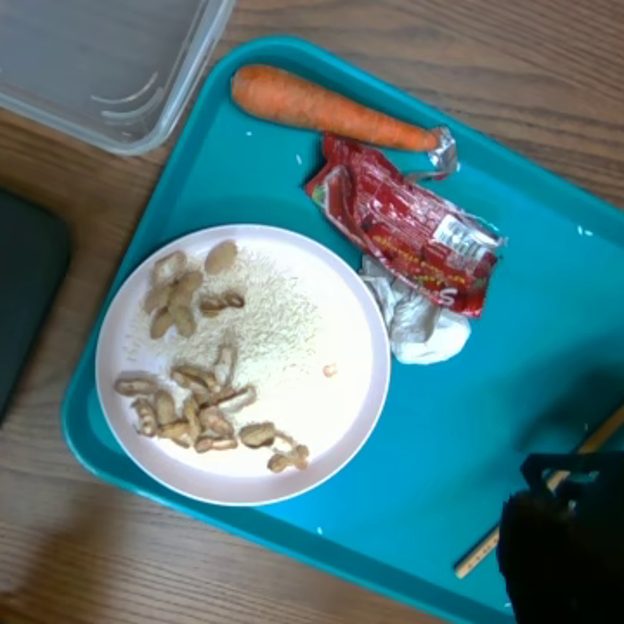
The horizontal direction the carrot at (276, 96) must move in the image to reach the red wrapper at (408, 226) is right.
With respect to the teal tray at (607, 293), the fingertips show up on the left side of the frame.
The answer for where the carrot at (276, 96) is vertically in the image relative to the teal tray at (607, 293) is up.
Toward the carrot at (276, 96), the red wrapper at (408, 226) must move in the image in this vertical direction: up.
